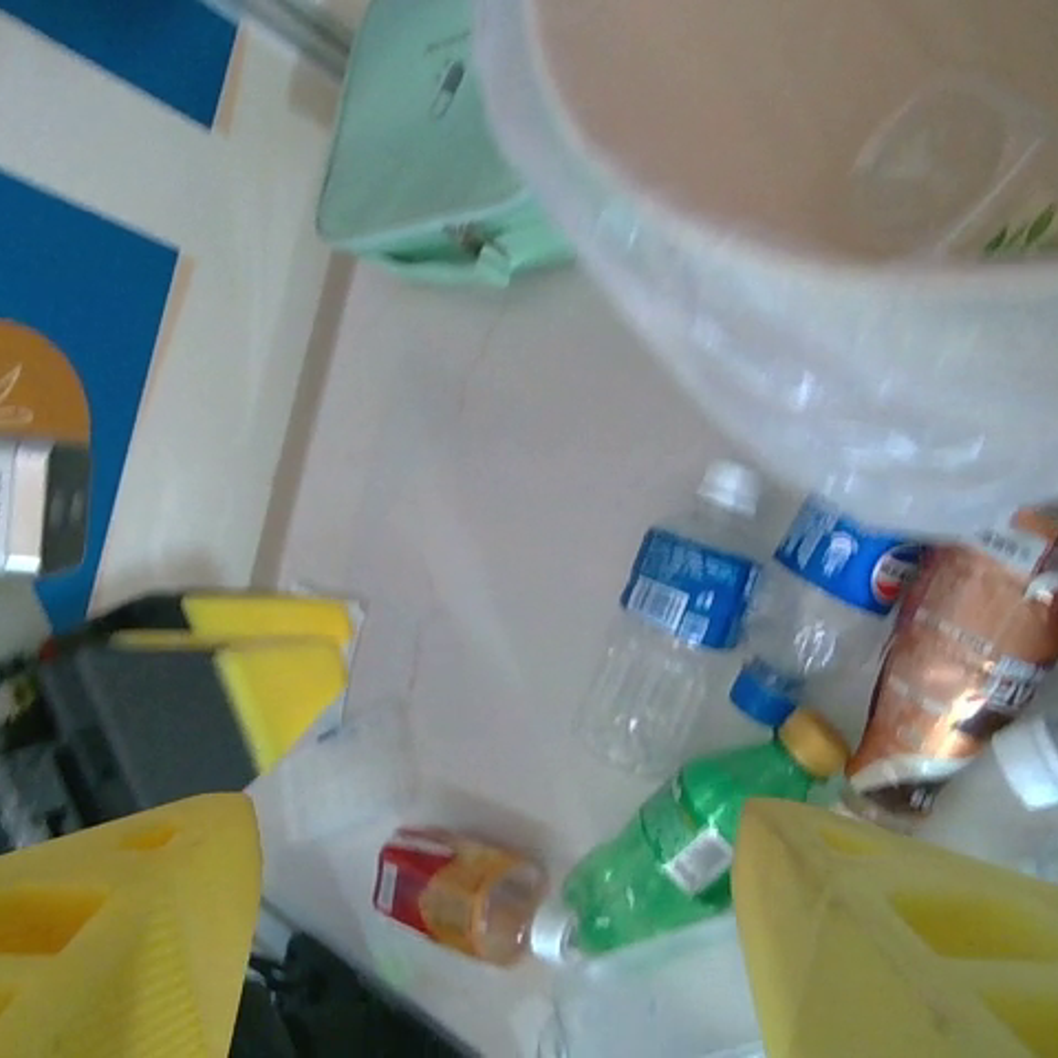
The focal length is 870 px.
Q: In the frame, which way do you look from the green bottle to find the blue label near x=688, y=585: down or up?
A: up
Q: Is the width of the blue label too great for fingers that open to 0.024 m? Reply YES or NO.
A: YES
